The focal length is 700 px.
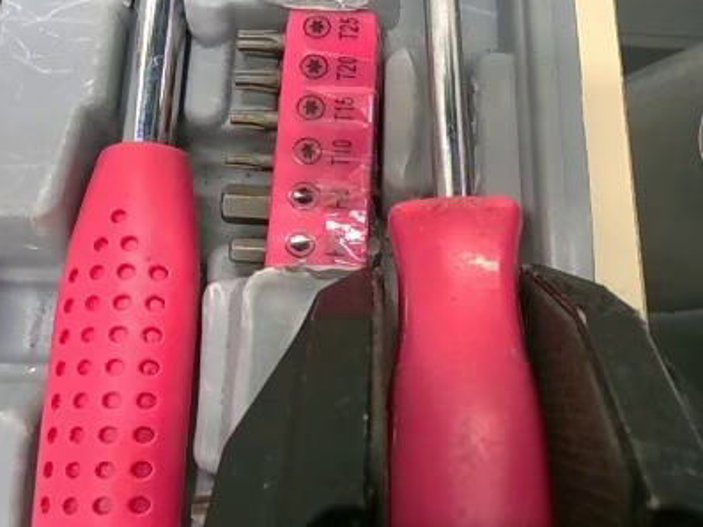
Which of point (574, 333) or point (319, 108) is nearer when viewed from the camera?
point (574, 333)

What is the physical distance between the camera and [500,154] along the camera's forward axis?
11.7cm

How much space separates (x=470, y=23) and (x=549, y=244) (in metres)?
0.046

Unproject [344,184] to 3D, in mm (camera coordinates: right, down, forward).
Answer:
(-1, -13, 112)

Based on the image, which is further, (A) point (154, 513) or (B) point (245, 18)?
(B) point (245, 18)

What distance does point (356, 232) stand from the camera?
11.0 centimetres

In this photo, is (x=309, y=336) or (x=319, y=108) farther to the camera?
(x=319, y=108)

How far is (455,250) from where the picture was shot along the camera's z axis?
8.9cm

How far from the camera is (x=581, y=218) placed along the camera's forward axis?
0.108m

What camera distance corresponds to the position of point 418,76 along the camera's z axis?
0.394 feet

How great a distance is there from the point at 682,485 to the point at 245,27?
3.95 inches

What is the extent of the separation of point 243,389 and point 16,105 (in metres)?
0.060

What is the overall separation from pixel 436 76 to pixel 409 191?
0.020 metres

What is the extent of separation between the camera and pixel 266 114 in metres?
0.118

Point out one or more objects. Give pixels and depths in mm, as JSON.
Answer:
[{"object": "red driver", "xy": [463, 400], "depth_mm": 79}, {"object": "case", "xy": [39, 135], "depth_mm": 114}, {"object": "hammer", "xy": [137, 239], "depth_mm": 107}, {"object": "bit strip", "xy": [319, 135], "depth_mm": 114}]

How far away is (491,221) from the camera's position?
0.295 ft

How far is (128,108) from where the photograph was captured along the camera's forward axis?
0.385 feet

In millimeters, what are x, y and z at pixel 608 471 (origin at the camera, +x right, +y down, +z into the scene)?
(23, 19, 63)
